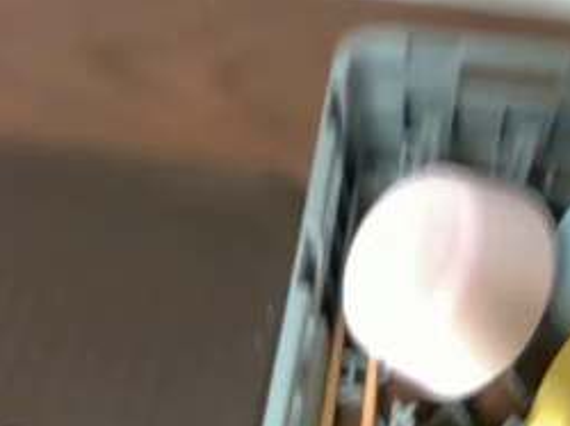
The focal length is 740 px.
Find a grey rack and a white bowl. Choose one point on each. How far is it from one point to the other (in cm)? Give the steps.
Grey rack: at (352, 87), depth ≈ 42.8 cm
White bowl: at (450, 281), depth ≈ 33.6 cm
Gap across the image ≈ 11.5 cm
Depth gap = 42.8 - 33.6 = 9.2 cm
Straight-line distance = sqrt(gap across the image^2 + depth gap^2) = sqrt(11.5^2 + 9.2^2) = 14.7 cm
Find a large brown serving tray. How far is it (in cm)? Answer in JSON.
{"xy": [10, 338], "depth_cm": 44.1}
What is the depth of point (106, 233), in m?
0.48
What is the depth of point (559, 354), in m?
0.36
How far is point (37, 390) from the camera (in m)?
0.43
